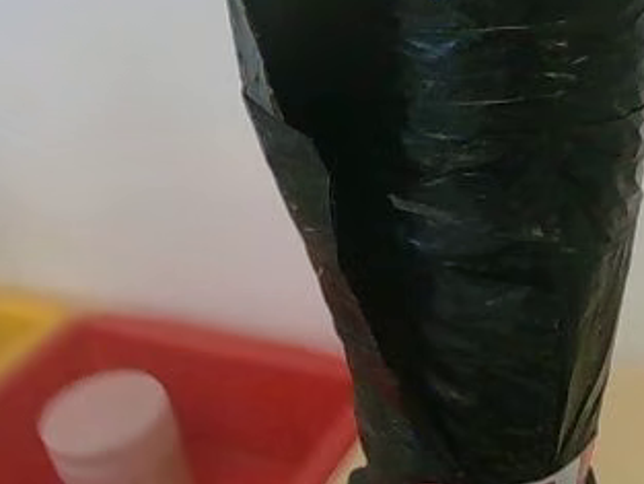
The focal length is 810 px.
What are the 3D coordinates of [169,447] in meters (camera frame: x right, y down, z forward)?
(-0.061, 0.084, 0.334)

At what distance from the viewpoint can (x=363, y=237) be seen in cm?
9.1

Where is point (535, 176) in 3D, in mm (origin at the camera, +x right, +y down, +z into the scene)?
(23, -7, 85)

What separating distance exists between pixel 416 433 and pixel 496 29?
5.8 centimetres

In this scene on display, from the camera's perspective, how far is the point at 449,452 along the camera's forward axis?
0.112 meters

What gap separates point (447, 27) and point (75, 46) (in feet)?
1.094

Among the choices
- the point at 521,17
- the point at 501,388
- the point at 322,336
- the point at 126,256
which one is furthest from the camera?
the point at 126,256

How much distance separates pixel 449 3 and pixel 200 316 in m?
0.372

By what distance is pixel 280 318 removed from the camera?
1.344 feet

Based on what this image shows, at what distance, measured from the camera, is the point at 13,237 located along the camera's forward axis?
469 mm

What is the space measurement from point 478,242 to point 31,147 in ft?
1.232

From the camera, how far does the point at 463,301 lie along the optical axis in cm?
9.4

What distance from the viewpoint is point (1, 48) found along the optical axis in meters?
0.401

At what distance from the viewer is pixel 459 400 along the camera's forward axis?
10.4 cm

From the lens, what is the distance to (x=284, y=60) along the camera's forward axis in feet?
0.268

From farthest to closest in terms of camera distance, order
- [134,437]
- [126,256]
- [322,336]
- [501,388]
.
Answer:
[126,256], [322,336], [134,437], [501,388]

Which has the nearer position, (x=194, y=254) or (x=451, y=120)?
(x=451, y=120)

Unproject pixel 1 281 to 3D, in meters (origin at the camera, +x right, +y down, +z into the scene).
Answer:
(-0.181, 0.024, 0.491)

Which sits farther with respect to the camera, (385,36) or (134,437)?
(134,437)

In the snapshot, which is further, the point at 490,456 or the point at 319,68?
the point at 490,456

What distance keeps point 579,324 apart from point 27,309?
39.4 centimetres

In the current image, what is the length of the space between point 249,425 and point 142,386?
0.233 ft

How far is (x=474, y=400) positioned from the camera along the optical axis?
10.4 cm
